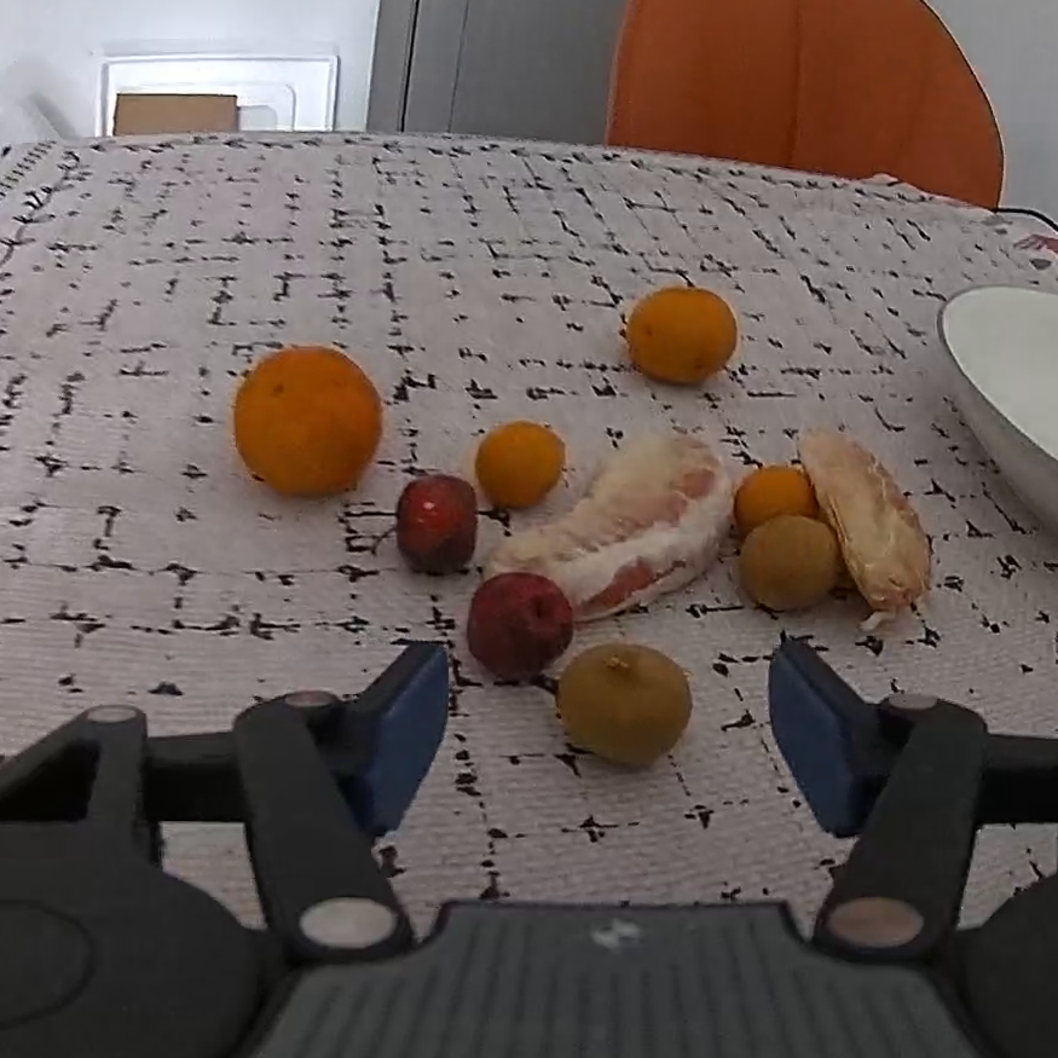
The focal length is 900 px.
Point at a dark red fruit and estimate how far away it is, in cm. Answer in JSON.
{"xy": [437, 524], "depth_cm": 21.4}
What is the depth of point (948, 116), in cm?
87.3
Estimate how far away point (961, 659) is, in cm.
23.0
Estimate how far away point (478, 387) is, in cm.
29.6
